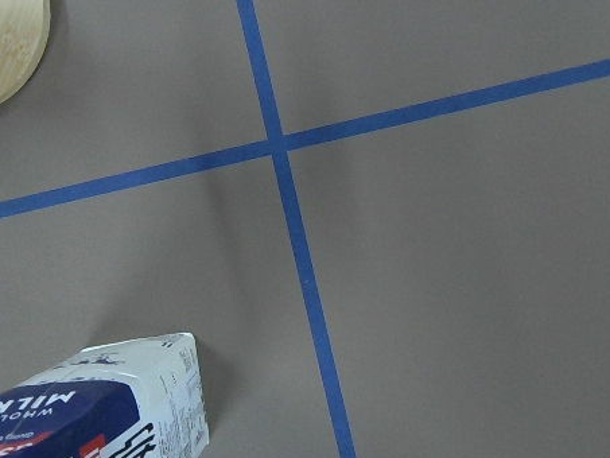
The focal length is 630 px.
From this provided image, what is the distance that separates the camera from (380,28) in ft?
1.267

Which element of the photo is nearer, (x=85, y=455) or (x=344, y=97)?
(x=85, y=455)

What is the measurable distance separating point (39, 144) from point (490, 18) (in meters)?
0.294

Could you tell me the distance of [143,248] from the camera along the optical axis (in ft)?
1.318

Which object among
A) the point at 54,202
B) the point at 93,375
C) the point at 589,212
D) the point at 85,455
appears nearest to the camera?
the point at 85,455

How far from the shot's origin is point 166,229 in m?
0.400

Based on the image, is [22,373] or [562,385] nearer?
[562,385]

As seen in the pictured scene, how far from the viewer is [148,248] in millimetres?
401

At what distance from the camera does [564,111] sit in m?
0.378

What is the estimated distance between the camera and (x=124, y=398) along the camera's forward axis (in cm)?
28.7

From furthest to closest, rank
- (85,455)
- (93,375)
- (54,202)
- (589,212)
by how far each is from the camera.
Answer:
(54,202) > (589,212) > (93,375) > (85,455)

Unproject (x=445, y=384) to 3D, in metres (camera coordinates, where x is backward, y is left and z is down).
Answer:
(-0.388, -0.087, 0.097)

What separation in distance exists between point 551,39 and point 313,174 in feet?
0.548

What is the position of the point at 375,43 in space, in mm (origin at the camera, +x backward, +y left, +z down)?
(-387, -43, -115)

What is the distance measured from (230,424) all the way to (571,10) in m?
0.333

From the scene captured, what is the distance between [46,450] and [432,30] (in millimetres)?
308

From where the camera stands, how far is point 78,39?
40.2cm

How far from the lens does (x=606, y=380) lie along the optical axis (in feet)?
1.247

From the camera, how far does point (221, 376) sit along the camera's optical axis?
0.400 meters

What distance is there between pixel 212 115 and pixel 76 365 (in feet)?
0.555

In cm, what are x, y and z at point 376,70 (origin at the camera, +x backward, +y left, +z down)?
(-38.7, -4.4, -9.8)

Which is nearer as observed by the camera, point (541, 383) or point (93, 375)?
point (93, 375)
